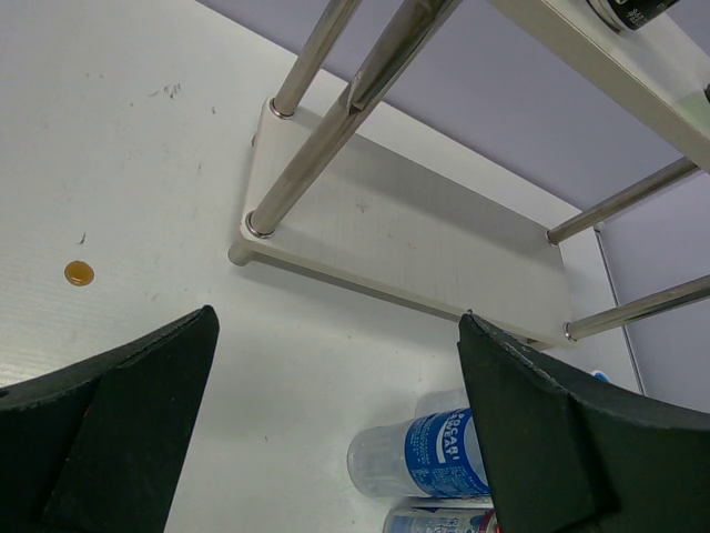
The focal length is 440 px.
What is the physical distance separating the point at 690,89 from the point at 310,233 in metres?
0.328

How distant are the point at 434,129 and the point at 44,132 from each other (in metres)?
0.575

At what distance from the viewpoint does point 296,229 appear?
429mm

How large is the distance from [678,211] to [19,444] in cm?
108.5

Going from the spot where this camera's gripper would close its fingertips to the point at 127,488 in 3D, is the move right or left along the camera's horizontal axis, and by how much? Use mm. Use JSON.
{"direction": "left", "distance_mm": 43}

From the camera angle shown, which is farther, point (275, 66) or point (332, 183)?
point (275, 66)

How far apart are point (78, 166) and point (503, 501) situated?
0.451 m

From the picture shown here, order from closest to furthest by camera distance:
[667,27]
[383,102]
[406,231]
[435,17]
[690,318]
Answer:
[435,17] < [667,27] < [406,231] < [383,102] < [690,318]

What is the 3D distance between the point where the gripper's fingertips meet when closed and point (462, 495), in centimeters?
25.8

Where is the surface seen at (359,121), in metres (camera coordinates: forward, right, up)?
(0.290, 0.004, 0.099)

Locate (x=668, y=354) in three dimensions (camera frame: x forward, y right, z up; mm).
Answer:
(817, 599, -163)

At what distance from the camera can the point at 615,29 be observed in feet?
0.864

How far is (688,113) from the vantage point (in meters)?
0.277

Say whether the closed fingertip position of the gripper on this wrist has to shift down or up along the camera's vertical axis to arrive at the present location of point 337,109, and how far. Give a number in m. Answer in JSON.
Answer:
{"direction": "up", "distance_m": 0.123}

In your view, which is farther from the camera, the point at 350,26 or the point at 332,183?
the point at 350,26

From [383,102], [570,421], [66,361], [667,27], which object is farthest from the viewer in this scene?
[383,102]

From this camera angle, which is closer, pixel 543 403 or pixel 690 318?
pixel 543 403

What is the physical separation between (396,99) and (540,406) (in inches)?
27.81

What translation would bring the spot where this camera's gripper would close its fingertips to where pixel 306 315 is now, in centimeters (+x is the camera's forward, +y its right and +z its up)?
(32.2, -4.5, -3.3)

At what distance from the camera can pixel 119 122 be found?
44.7 centimetres

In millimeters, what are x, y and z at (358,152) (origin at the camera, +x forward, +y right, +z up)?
(527, 7, 141)

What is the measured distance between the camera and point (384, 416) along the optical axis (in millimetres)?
473

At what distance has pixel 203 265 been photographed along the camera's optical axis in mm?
433

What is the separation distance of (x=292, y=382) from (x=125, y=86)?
36.6 cm

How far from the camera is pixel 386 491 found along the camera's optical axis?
0.395 metres

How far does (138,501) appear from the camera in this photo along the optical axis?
9.7 cm

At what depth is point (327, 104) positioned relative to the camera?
53.7 centimetres
